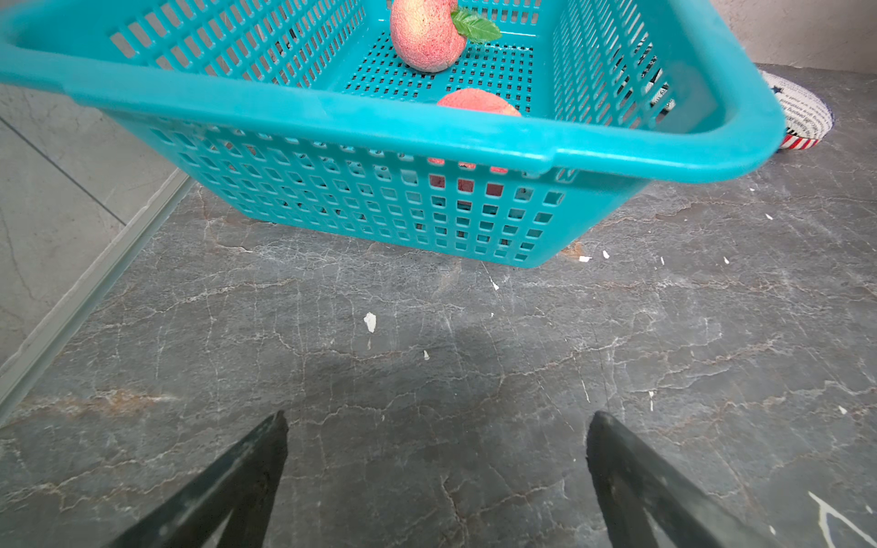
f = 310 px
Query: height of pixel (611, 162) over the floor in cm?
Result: 10.4
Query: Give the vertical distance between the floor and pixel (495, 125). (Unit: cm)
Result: 10.6
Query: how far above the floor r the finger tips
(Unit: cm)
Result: 4.5
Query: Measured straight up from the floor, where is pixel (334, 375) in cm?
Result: 0.0
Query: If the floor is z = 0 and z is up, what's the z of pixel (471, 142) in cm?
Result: 10.5
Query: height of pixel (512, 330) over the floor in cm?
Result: 0.0
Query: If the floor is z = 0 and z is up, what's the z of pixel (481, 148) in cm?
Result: 10.5
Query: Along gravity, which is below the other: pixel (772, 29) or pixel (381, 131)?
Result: pixel (772, 29)
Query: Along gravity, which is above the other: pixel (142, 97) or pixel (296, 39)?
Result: pixel (142, 97)
